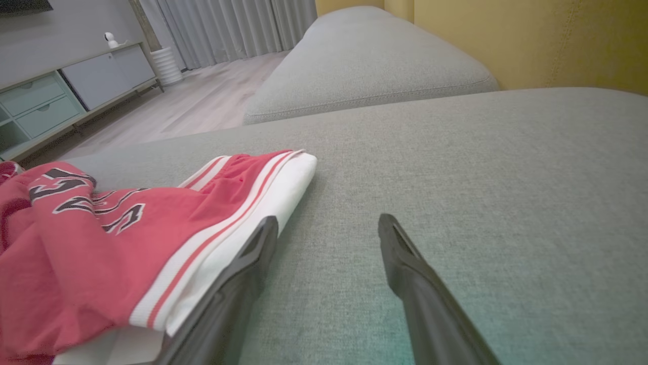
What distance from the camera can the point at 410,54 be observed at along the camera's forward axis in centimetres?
56.9

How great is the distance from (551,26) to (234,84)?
2.394m

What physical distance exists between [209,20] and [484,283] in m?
4.058

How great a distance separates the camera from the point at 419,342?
0.067 metres

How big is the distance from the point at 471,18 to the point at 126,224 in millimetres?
815

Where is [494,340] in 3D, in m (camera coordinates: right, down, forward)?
(0.076, 0.061, 0.108)

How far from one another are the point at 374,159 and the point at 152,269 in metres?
0.178

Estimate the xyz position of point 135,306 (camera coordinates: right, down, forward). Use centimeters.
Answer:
(-8.6, 4.7, 11.1)

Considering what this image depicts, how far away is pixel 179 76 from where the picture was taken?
2.883 meters

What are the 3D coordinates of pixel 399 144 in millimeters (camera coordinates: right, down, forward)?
(71, -55, 236)

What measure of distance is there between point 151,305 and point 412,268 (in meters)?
0.114

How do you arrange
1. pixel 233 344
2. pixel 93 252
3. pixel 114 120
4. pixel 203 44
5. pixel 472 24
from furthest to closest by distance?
pixel 203 44 > pixel 114 120 > pixel 472 24 > pixel 93 252 > pixel 233 344

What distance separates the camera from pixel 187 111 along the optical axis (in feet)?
6.204

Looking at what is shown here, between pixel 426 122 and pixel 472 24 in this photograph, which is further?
pixel 472 24

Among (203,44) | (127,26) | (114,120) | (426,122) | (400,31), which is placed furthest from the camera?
(203,44)

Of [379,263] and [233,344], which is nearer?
[233,344]

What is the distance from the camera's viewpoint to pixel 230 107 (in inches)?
68.81

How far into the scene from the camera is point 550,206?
0.154 m

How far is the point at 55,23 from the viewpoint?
1885 millimetres

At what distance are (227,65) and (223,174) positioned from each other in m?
3.656

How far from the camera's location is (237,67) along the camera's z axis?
2944 millimetres

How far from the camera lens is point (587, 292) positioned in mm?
114

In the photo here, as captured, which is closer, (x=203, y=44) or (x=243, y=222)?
(x=243, y=222)
